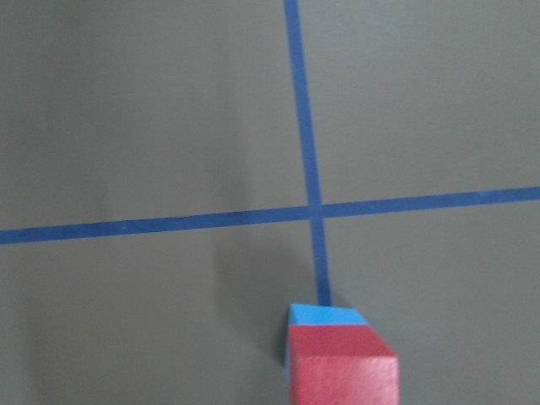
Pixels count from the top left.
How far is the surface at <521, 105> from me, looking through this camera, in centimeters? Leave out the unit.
29.0

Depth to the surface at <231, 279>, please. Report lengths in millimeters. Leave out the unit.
285

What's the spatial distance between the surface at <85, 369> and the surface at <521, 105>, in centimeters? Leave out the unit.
37.4

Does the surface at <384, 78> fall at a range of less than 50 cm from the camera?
Yes.

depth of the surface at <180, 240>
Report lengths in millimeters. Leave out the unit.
283

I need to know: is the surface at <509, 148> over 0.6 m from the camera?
No.

